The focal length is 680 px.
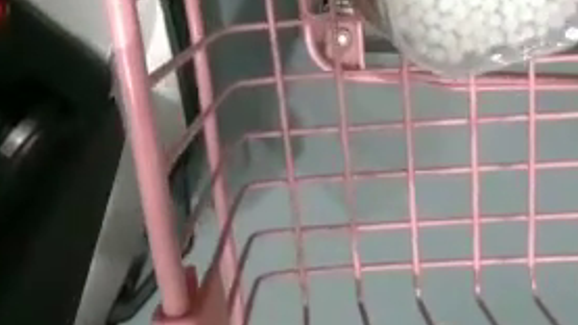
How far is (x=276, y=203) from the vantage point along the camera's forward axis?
87.9cm

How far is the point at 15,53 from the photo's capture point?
703 millimetres

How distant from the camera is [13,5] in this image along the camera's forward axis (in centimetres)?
68.5

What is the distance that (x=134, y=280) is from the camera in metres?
0.766

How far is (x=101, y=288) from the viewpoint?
0.735 meters

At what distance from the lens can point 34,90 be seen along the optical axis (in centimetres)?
71.5

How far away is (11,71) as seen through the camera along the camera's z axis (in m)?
0.710

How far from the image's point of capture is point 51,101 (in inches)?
27.84

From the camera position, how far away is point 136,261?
0.761 meters

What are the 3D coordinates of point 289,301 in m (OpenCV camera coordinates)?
(-0.002, 0.188, 0.933)
